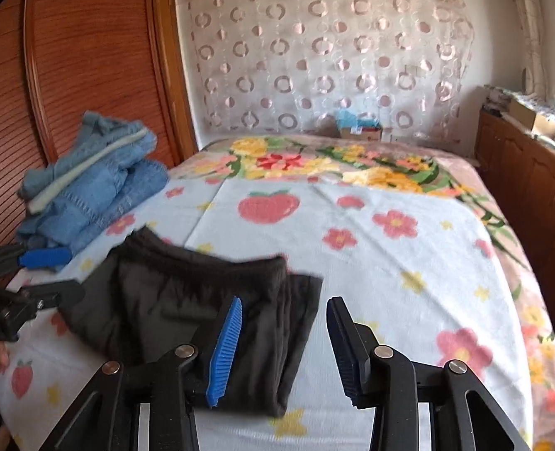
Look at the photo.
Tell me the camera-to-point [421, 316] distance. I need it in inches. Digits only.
7.6
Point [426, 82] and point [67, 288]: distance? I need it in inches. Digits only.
82.5
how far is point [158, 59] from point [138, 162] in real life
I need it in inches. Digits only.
38.3
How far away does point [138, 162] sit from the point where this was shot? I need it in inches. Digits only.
16.1
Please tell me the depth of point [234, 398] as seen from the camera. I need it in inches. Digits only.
5.4
